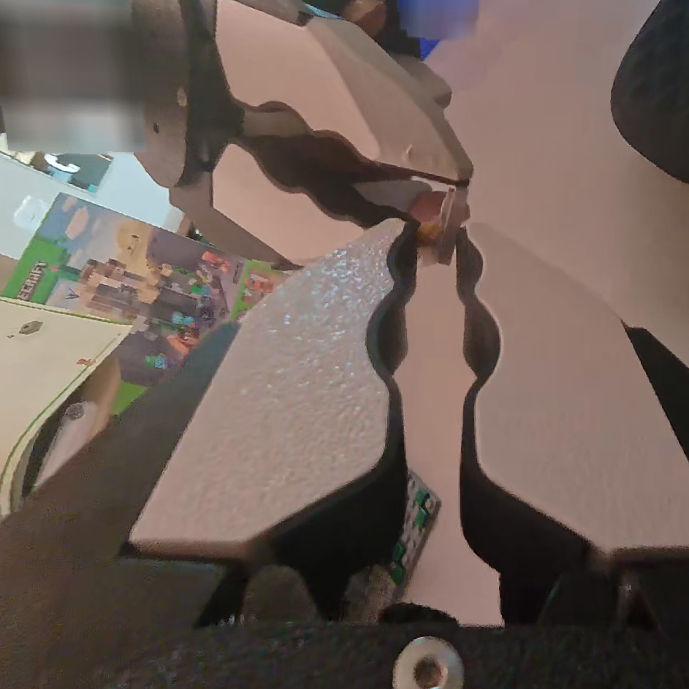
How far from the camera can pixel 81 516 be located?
7.3 centimetres

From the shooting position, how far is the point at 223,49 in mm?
171

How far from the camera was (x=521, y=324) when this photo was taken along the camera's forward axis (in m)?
0.092

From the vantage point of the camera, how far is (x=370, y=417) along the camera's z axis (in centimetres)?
8.0

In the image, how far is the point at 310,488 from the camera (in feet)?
0.239

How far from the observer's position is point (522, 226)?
0.342m

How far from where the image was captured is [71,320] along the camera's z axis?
0.547 m

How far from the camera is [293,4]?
0.144 metres
